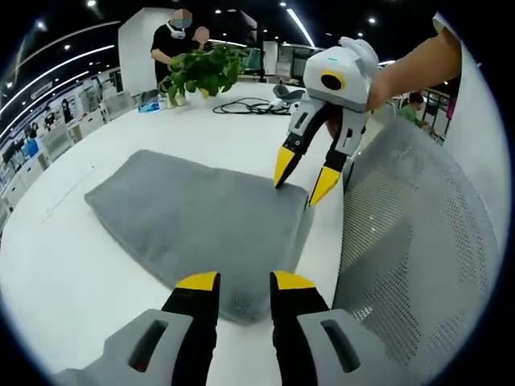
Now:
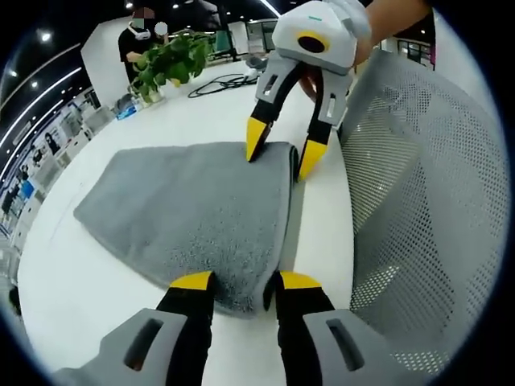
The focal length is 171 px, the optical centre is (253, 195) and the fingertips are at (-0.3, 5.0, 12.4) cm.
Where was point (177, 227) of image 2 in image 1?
[196, 243]
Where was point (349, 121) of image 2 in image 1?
[356, 173]
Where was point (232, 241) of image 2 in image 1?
[246, 265]
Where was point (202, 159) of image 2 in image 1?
[226, 185]
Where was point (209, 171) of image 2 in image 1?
[230, 199]
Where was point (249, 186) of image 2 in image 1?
[265, 222]
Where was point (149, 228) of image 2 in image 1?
[168, 236]
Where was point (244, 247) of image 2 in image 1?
[255, 271]
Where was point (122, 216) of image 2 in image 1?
[140, 218]
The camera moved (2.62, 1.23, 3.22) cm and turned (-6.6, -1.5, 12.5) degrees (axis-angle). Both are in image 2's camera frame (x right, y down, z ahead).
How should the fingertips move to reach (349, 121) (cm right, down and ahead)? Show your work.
In image 1: (356, 173)
Lens distortion: too large to triangulate
Depth ~ 22.1 cm
Right of the camera ~ 15.3 cm
Down from the camera ~ -11.8 cm
From the fingertips = (right, down, depth) - fingertips = (15.3, -11.8, 22.1) - (-0.3, 5.0, 12.4) = (15.6, -16.8, 9.7) cm
Would the fingertips close on that exact spot? no
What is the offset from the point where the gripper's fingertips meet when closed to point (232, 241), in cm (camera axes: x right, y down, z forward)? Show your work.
In image 1: (246, 265)
Lens distortion: small
Corrected for the turn = (246, 265) rotated by (6.6, 1.5, -12.5) degrees = (263, 242)
Shift in x = 263 - 232 = 31 px
Pixels from centre = 263 - 253 = 10 px
Depth = (focal length * move right - pixels from centre * move ahead) / shift = (171 * 2.62 - 10 * 3.22) / 31 = (448.02 - 32.2) / 31 = 415.82 / 31 = 13.4 cm
Right of the camera ~ -1.7 cm
Down from the camera ~ 3.8 cm
From the fingertips = (right, down, depth) - fingertips = (-1.7, 3.8, 13.4) - (-0.3, 5.0, 12.4) = (-1.4, -1.2, 1.0) cm
Would the fingertips close on that exact spot? maybe
